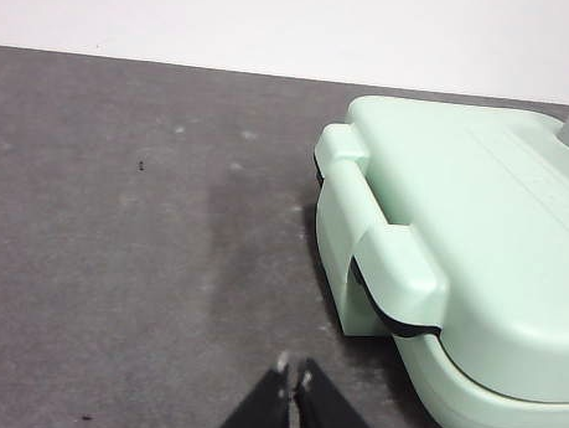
Point (127, 50) sits 0.670 m from the camera.
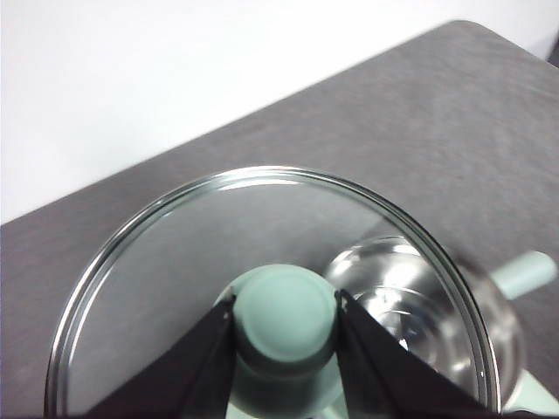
Point (310, 391) sits 0.110 m from the camera.
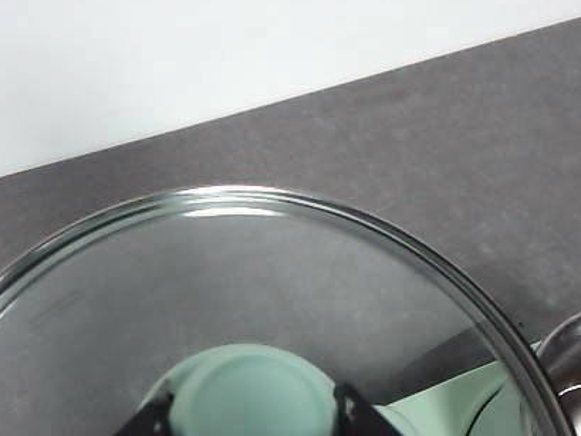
Point (262, 267) sits 0.183 m from the camera.
